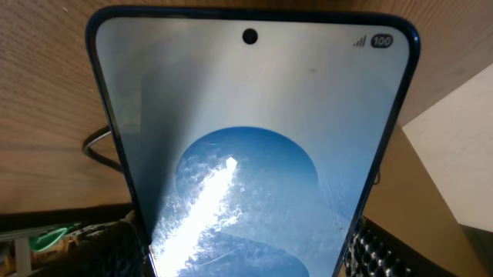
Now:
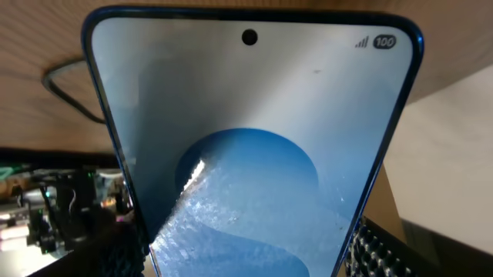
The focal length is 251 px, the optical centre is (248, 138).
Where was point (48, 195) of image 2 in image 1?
hidden
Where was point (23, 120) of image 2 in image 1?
[70, 184]
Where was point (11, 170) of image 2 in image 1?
[66, 229]
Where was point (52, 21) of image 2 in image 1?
[85, 103]
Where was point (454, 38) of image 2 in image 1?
[458, 35]
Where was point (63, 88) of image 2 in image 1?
[99, 153]
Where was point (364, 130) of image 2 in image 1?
[352, 160]
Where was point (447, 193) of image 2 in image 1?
out of view
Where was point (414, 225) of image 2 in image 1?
[478, 232]
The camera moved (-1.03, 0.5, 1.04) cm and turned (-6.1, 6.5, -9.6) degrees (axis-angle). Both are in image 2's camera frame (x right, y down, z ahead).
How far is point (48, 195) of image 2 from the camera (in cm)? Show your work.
Same point in image 1: hidden, so can't triangulate
Depth: about 42.1 cm
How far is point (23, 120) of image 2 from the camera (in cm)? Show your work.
Same point in image 1: (70, 184)
Lens distortion: small
With the camera's turn undone = (70, 184) rotated by (6.1, -6.5, 9.6) degrees = (21, 125)
Disparity in y = 125 - 120 = 5 px, too small to triangulate
Depth: about 24.9 cm
